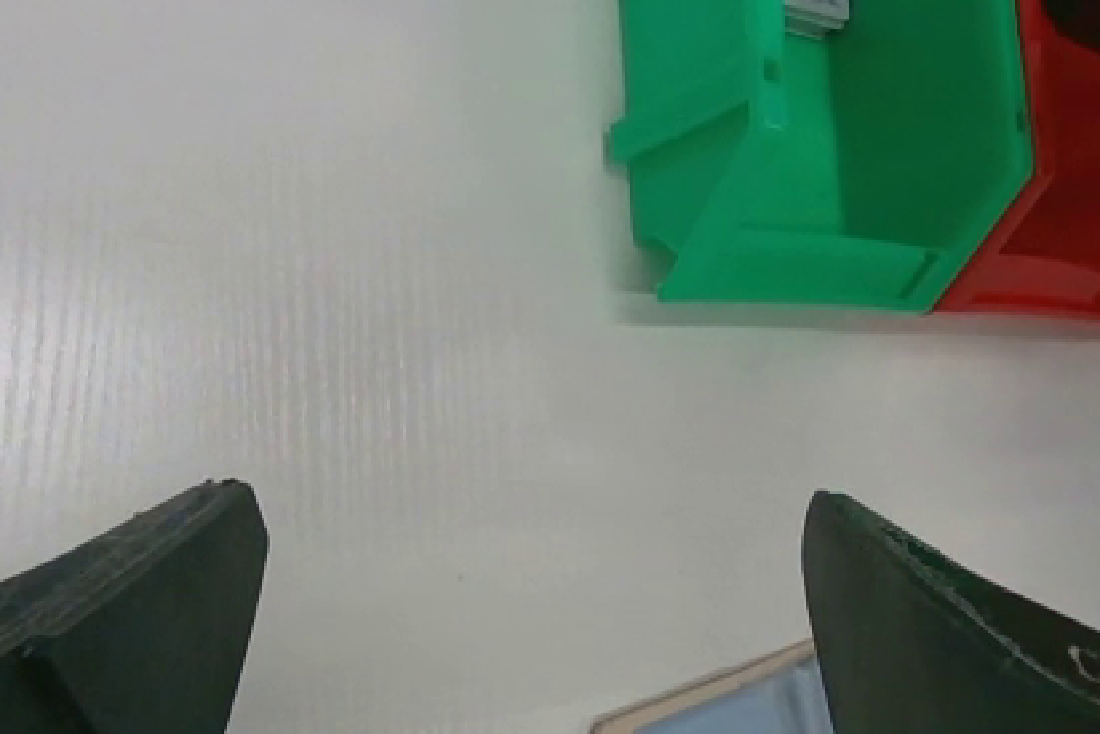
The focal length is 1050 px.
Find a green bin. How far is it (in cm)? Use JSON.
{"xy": [837, 166], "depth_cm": 40.5}
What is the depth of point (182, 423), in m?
0.272
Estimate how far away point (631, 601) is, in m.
0.339
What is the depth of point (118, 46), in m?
0.273
